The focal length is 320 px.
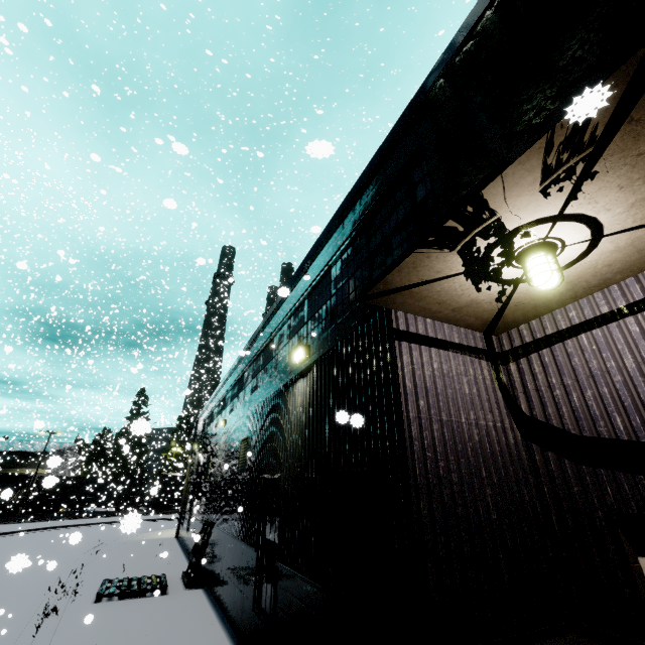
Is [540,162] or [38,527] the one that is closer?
[540,162]

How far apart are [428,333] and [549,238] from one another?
5.88 ft

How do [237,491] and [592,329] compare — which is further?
[237,491]

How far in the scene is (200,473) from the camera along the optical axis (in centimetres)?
1833

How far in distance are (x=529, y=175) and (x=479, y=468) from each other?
3174 millimetres

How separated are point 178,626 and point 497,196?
1103cm

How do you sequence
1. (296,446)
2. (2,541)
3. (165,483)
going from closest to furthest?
(296,446) → (2,541) → (165,483)

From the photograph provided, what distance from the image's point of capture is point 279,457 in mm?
7066

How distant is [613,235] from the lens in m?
3.05

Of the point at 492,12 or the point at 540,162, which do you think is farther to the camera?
the point at 492,12

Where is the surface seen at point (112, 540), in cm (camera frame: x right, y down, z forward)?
(-1328, 1378, 2038)

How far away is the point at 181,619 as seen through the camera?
8.24m

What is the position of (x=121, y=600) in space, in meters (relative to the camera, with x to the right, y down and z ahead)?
(-6.02, 8.31, 9.66)

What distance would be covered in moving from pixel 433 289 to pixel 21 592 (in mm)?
17173

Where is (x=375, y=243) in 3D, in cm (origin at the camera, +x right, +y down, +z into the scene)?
(88, -132, 538)

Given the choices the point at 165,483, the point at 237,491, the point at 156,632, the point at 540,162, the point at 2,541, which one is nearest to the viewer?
the point at 540,162

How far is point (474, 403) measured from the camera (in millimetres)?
4246

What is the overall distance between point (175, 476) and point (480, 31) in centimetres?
5743

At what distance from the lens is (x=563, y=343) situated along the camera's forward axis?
4.15m

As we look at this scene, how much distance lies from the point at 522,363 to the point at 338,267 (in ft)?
12.0

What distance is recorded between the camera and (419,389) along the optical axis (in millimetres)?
3939

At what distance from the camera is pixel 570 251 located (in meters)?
3.26

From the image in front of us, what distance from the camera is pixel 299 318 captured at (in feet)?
26.8
